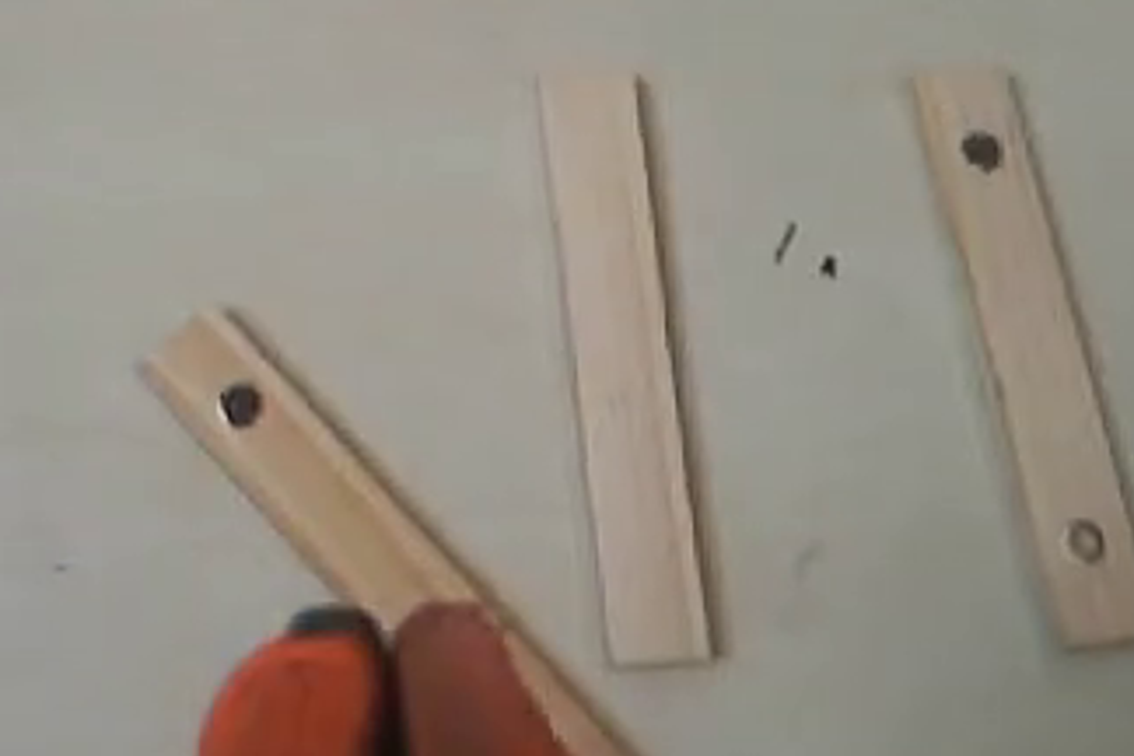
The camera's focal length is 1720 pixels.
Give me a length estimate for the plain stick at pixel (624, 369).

Around 110 millimetres.

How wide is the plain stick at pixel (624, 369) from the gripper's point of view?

Around 19 millimetres.

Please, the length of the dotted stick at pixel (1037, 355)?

Around 110 millimetres.

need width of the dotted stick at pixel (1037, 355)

Around 20 millimetres.

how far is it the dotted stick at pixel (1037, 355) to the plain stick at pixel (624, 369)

Around 77 millimetres.

